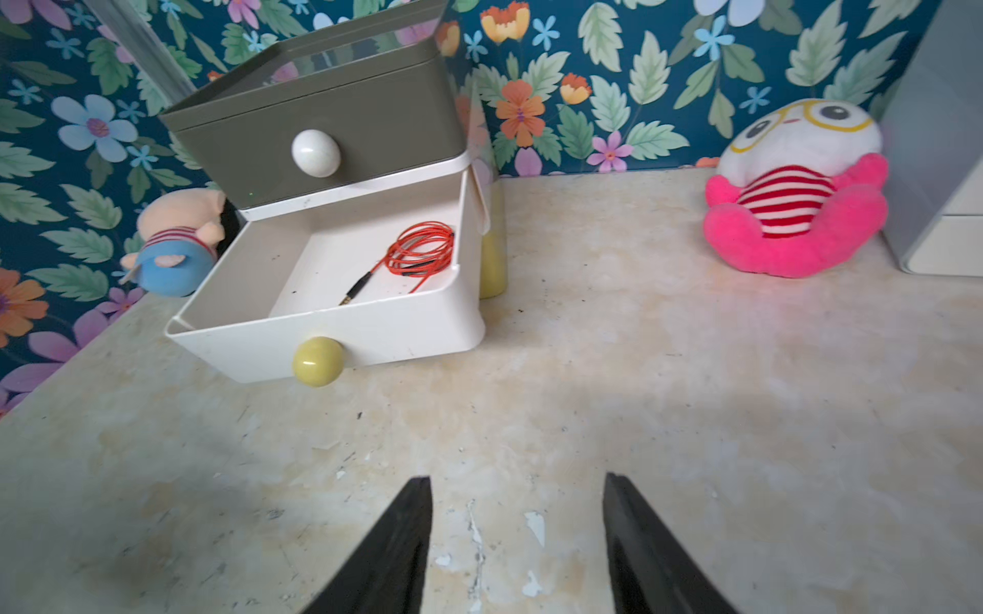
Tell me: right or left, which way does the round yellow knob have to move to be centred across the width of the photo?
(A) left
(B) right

(B)

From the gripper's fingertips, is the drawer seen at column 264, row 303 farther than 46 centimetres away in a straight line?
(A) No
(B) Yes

(A)

